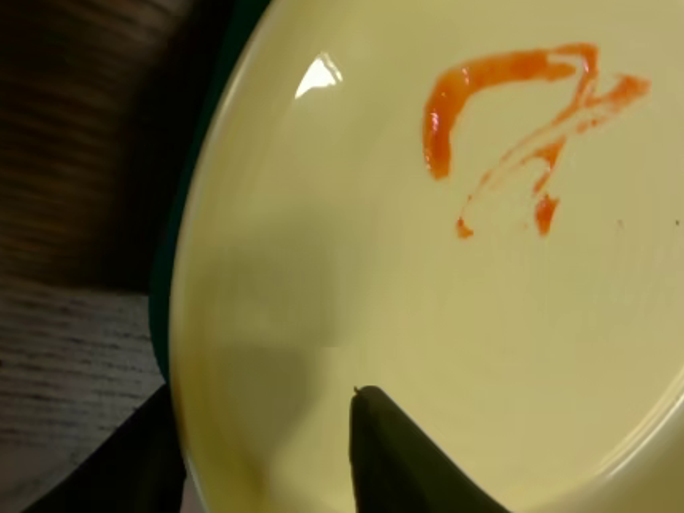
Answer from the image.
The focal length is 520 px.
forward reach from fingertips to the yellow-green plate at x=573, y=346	37 millimetres.
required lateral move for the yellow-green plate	Right.
